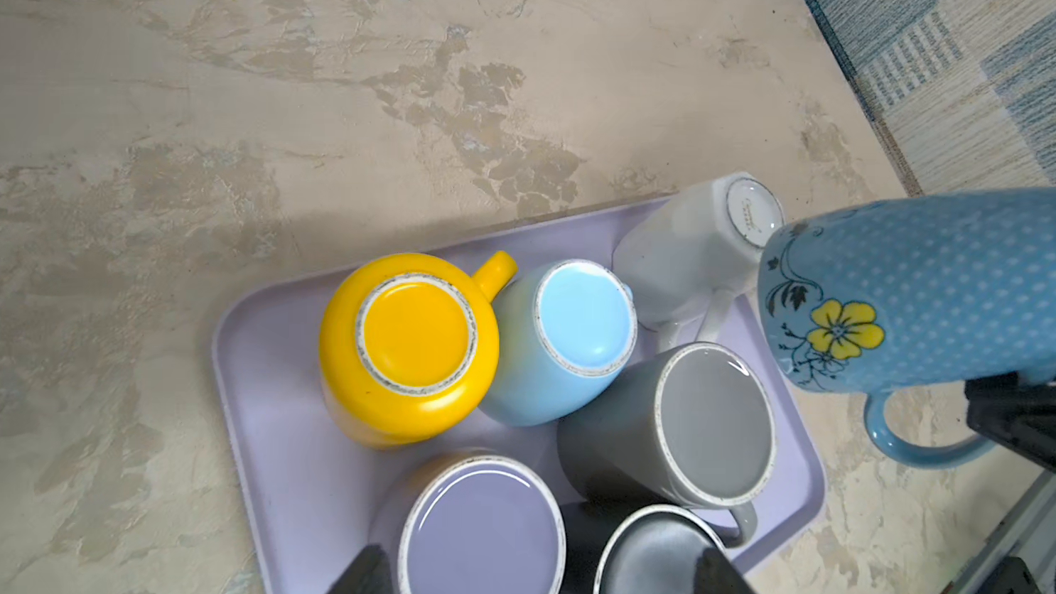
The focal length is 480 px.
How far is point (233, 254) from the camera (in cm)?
28.3
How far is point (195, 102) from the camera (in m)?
0.301
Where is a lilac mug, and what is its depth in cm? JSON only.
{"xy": [467, 528], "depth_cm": 20.5}
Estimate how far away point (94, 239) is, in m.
0.259
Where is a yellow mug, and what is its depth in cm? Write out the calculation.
Location: (411, 327)
Edge pixels: (319, 352), (499, 348)
Size in pixels = sqrt((499 - 319)**2 + (352 - 348)**2) = 180 px
Real size ~ 7.5 cm
Distance from the camera = focal length * real size / size in pixels = 480 * 7.5 / 180 = 20.0 cm
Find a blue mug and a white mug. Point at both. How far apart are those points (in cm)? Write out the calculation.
Blue mug: at (563, 310), depth ~ 23.5 cm
White mug: at (686, 259), depth ~ 31.0 cm
Gap across the image ~ 8.6 cm
Depth gap = 31.0 - 23.5 = 7.5 cm
Total distance = sqrt(gap across the image**2 + depth gap**2) = sqrt(8.6**2 + 7.5**2) = 11.4 cm
